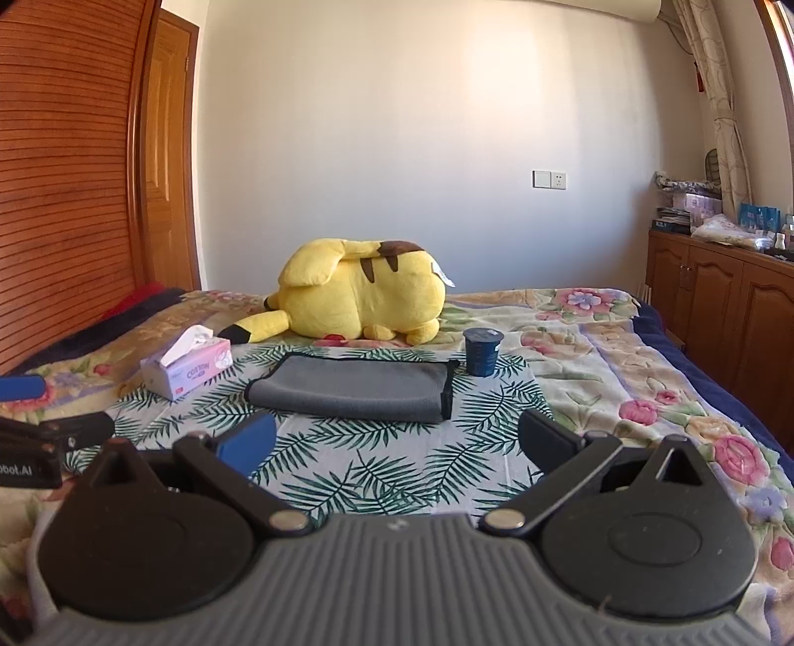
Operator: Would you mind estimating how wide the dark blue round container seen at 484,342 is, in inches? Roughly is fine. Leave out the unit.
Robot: 2
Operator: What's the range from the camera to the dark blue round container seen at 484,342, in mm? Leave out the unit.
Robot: 577
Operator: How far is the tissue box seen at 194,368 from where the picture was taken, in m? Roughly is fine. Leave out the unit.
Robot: 0.54
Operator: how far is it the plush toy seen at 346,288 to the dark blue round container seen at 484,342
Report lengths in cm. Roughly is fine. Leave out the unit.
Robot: 35
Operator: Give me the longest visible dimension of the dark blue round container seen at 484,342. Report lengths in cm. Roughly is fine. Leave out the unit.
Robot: 8
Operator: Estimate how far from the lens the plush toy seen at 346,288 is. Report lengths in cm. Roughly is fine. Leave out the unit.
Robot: 80
